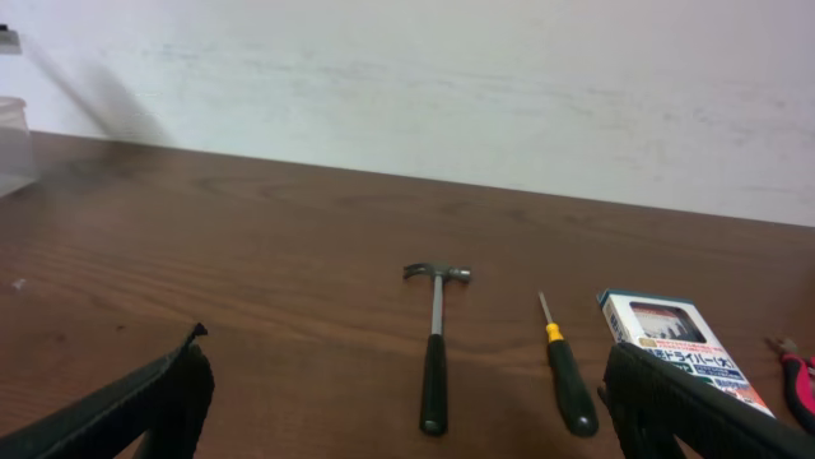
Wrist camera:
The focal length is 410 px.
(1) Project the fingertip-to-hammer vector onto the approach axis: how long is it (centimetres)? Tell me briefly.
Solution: 28.3cm more.
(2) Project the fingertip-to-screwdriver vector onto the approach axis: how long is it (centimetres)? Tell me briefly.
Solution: 13.3cm more.
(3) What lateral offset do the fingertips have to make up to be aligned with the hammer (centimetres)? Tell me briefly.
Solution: Looks like 3.4cm right.
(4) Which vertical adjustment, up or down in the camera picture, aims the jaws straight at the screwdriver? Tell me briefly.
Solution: Down, in its own frame.
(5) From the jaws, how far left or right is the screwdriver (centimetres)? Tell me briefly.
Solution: About 11.6cm right, I think.
